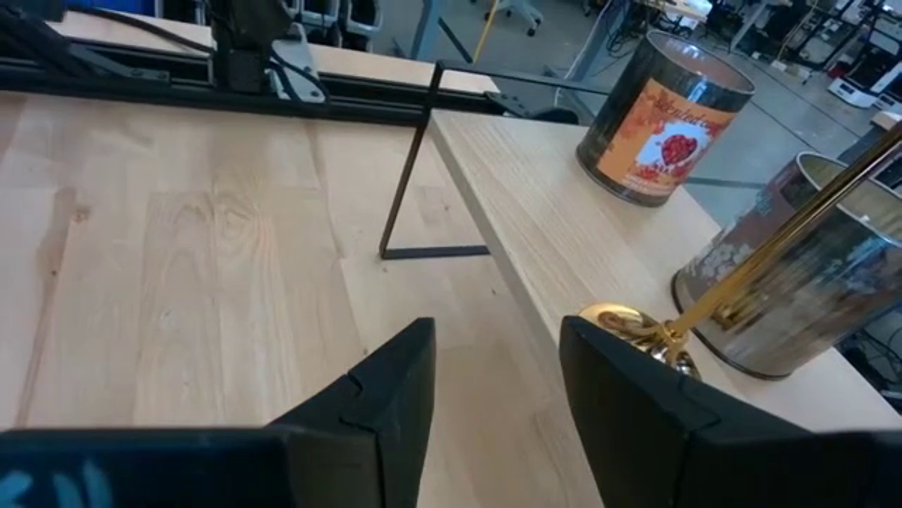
Q: Is the pointing axis of your fingers within 0.037 meters of the gold holder seen at (656,337)? Answer yes or no.
A: No
Q: Depth reading at the gold holder seen at (656,337), in meters? Tell me briefly.
A: Maybe 0.192 meters.
